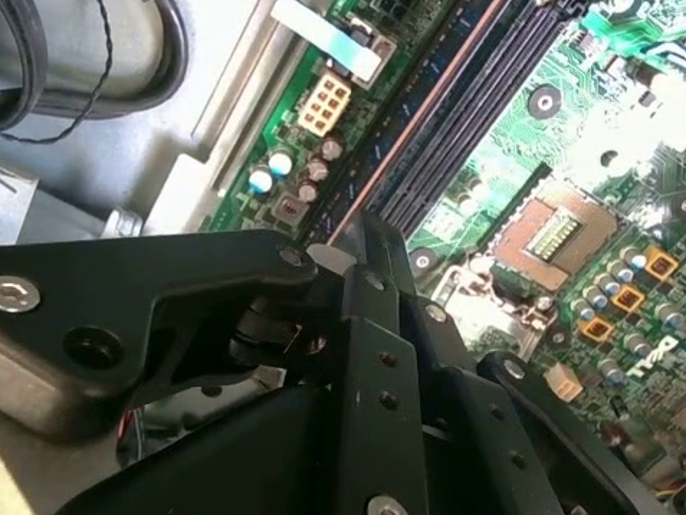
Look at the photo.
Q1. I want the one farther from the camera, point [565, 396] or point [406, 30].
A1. point [565, 396]

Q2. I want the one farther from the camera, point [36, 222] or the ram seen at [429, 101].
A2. point [36, 222]

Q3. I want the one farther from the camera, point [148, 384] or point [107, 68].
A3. point [107, 68]

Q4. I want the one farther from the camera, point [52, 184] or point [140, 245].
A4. point [52, 184]

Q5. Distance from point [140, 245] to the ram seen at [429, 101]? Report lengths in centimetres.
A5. 10.4 centimetres

